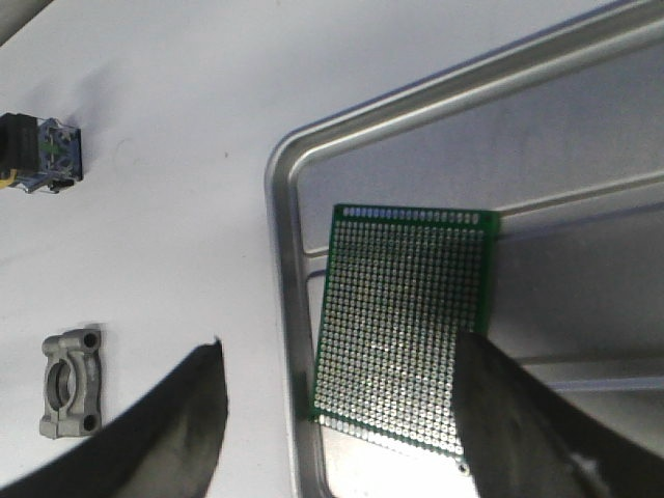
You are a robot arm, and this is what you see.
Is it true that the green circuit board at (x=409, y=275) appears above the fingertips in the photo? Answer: Yep.
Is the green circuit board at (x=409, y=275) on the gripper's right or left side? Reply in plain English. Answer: The side of the gripper that the green circuit board at (x=409, y=275) is on is the right.
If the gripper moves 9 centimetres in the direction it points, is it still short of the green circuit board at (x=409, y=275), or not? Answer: Nope.
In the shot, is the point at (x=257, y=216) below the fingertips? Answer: Nope.
